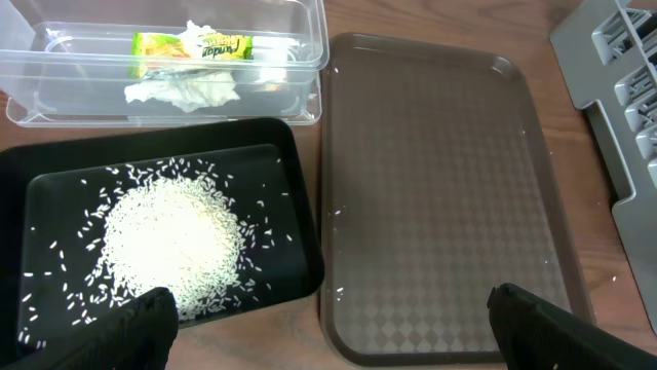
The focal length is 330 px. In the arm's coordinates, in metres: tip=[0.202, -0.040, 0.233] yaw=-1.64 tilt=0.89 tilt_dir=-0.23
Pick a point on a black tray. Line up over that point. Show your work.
Black tray: at (44, 170)
Where the gripper would land: (279, 324)
Error right in the image ≈ -0.238 m
Error up in the image ≈ 0.134 m
Image right, in the arm's axes = (cos(yaw), sin(yaw)) = (cos(-1.64), sin(-1.64)) = (-0.069, -0.998)
Image up, in the arm's axes = (-sin(yaw), cos(yaw)) = (0.998, -0.069)
Move = error right × image right + error up × image up = -0.238 × (-0.069, -0.998) + 0.134 × (0.998, -0.069) = (0.150, 0.228) m
Goal = tip + move = (0.202, -0.040) + (0.150, 0.228) = (0.352, 0.188) m
Length of the move = √(0.150² + 0.228²) = 0.273 m
Lined up to begin with (within 0.02 m)? 0.273 ≥ 0.02, so no
